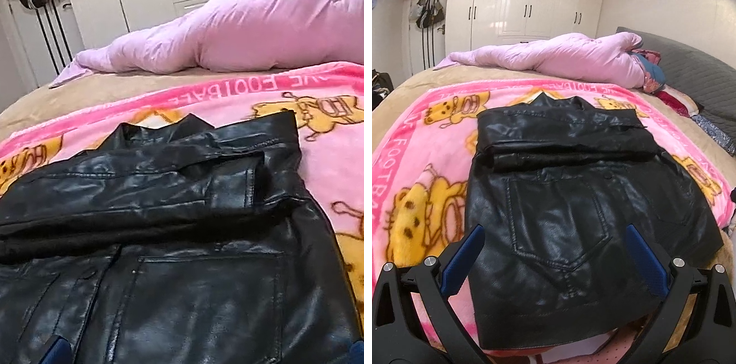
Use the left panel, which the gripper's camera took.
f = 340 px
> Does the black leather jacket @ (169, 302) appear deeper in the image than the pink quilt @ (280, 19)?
no
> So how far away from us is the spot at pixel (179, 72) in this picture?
112.5 cm
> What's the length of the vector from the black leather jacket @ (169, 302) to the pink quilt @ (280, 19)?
78.5 cm
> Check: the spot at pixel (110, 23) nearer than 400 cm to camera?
yes
